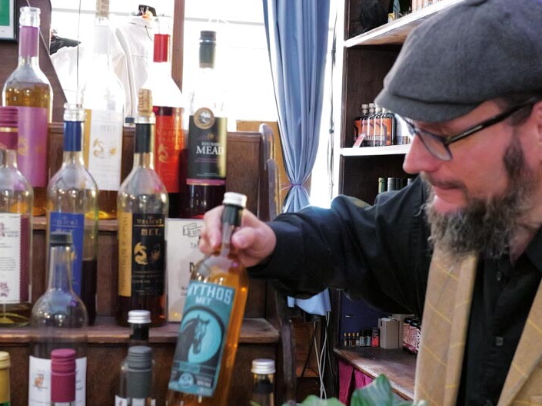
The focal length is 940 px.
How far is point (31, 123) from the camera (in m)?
1.616
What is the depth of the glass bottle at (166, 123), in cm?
162.5
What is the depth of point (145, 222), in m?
1.567
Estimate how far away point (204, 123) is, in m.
1.579
